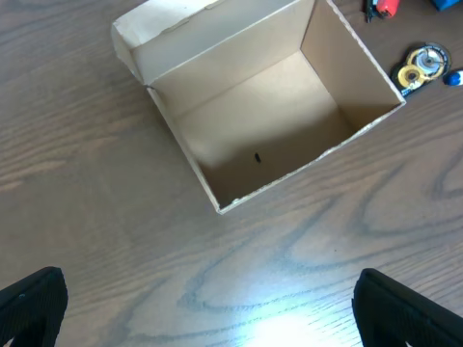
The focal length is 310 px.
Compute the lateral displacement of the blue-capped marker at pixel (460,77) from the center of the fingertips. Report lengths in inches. 11.3in right to line up with the blue-capped marker at pixel (460,77).
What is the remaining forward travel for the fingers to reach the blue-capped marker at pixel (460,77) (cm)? Approximately 29.4cm.
